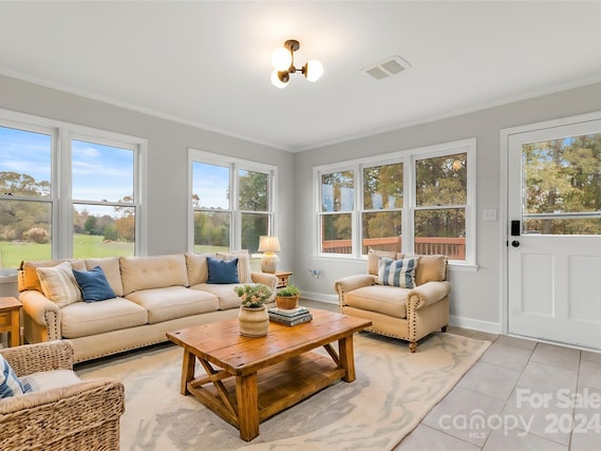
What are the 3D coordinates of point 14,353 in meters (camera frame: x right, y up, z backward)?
(-1.39, -0.62, -1.62)

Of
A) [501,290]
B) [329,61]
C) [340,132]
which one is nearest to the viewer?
[329,61]

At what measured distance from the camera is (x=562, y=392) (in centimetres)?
252

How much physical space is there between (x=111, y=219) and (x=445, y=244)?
3979mm

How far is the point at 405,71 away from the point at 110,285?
3.44 metres

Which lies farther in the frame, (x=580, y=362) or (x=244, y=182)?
(x=244, y=182)

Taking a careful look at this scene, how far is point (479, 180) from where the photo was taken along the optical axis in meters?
4.03

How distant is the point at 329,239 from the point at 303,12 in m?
3.75

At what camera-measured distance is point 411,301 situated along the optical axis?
11.0 feet

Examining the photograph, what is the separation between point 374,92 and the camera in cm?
357

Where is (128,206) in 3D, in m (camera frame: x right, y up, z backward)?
(-2.03, 0.22, -3.98)

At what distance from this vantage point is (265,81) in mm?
3286

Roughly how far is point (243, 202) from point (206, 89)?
2.09m

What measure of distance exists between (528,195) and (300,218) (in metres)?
3.23

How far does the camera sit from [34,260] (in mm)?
3258

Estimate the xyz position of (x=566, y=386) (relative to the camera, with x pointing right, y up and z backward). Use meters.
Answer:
(1.96, -1.18, -2.63)

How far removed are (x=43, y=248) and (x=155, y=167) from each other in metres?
1.46

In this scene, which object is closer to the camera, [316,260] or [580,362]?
[580,362]

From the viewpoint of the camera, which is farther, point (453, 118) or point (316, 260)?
point (316, 260)

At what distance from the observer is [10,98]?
3.04 metres

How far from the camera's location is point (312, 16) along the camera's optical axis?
7.49 ft

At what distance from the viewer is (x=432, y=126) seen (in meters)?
4.38

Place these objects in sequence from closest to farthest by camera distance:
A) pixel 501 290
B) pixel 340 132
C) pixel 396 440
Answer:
pixel 396 440 < pixel 501 290 < pixel 340 132
